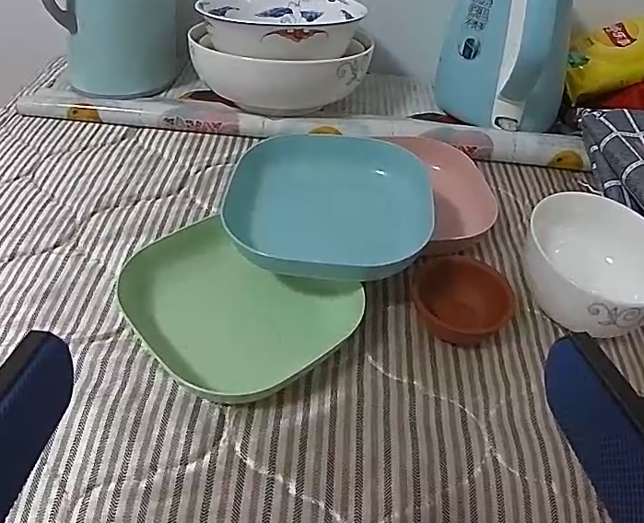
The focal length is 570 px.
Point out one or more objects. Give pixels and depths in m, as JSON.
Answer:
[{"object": "green plate", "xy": [228, 328], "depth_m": 0.368}, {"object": "blue plate", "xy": [327, 201], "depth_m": 0.424}, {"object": "pink plate", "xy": [463, 190], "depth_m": 0.485}, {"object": "white bowl", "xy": [602, 263], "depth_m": 0.410}]

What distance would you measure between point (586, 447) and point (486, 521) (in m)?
0.219

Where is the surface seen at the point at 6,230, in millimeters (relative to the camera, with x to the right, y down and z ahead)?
(-256, -18, 412)

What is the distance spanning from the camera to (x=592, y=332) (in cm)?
35.8

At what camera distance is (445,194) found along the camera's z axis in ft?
1.622

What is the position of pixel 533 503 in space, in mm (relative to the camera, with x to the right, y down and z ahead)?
(120, 142, 289)

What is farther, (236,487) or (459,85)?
(459,85)

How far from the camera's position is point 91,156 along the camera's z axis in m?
0.496

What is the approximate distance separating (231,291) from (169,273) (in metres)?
0.046

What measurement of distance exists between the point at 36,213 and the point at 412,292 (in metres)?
0.309

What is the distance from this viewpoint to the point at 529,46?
45.3 cm

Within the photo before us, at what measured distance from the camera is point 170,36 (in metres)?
0.573

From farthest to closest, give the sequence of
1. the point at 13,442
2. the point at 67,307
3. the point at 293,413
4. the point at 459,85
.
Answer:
the point at 459,85 > the point at 67,307 > the point at 293,413 > the point at 13,442

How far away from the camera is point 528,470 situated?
304 millimetres

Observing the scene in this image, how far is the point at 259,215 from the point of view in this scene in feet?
1.339

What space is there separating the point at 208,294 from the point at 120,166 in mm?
181

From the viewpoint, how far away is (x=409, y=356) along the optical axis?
0.366 meters

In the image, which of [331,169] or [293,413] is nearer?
[293,413]
